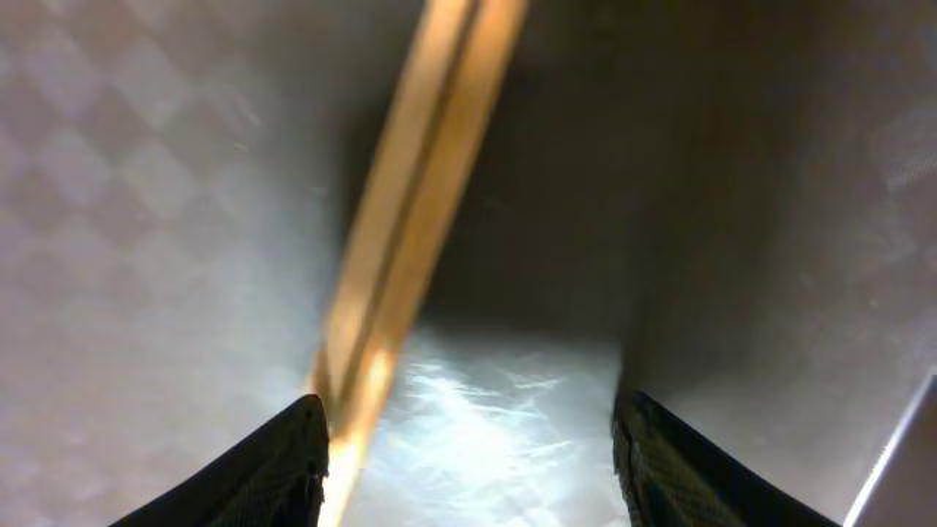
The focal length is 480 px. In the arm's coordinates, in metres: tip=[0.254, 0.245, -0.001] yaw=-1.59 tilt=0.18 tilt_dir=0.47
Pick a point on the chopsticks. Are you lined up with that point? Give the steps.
Chopsticks: pixel (417, 174)
Where the gripper would land: (467, 409)
Error right in the image ≈ -0.009 m
Error up in the image ≈ 0.050 m
Image right, in the arm's axes = (cos(yaw), sin(yaw)) = (cos(-1.59), sin(-1.59)) = (-0.019, -1.000)
Image up, in the arm's axes = (-sin(yaw), cos(yaw)) = (1.000, -0.019)
Move = error right × image right + error up × image up = -0.009 × (-0.019, -1.000) + 0.050 × (1.000, -0.019) = (0.050, 0.008) m
Goal = tip + move = (0.254, 0.245) + (0.050, 0.008) = (0.304, 0.253) m
Length of the move = √(0.050² + 0.008²) = 0.051 m
Lined up (within 0.02 m)? 0.051 ≥ 0.02, so no
